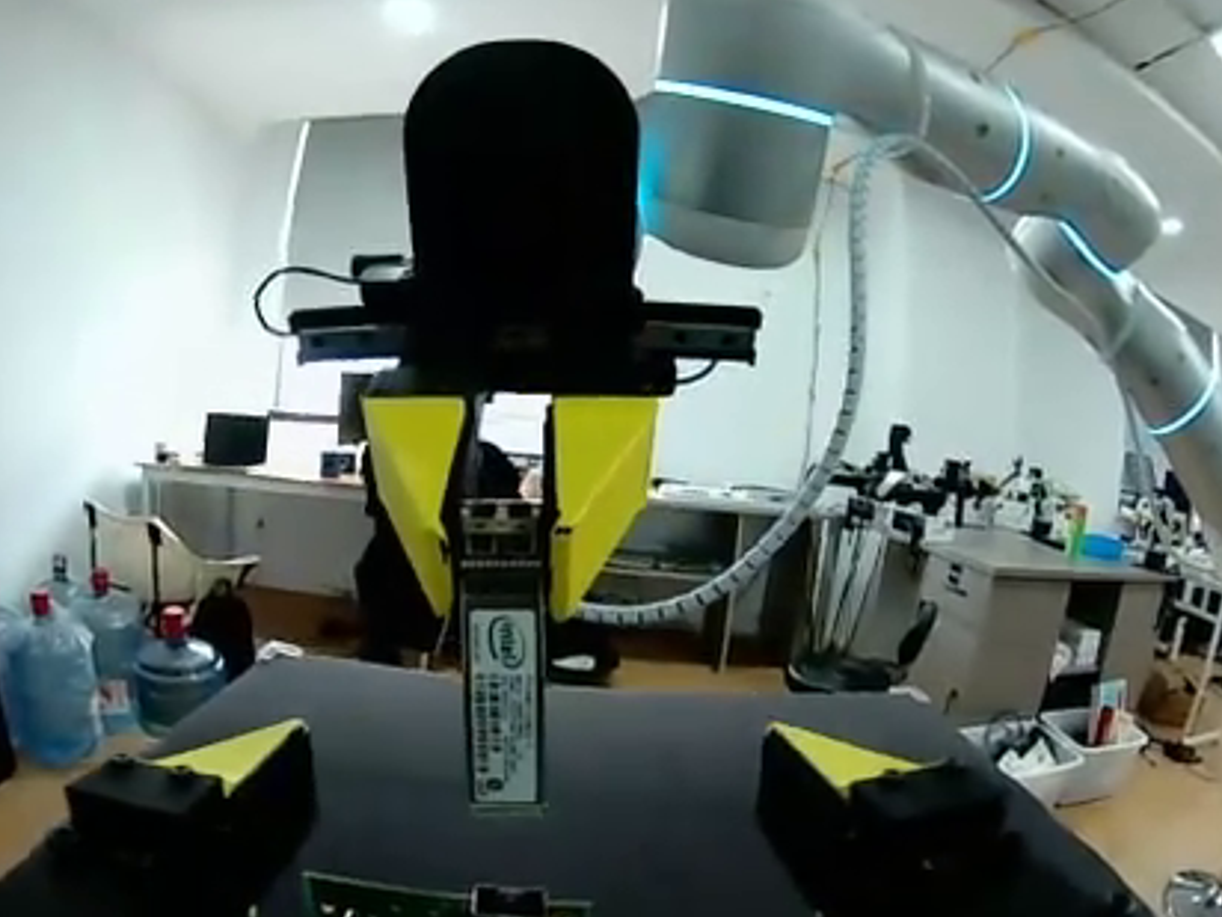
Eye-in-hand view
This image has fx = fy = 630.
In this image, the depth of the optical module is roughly 10cm.
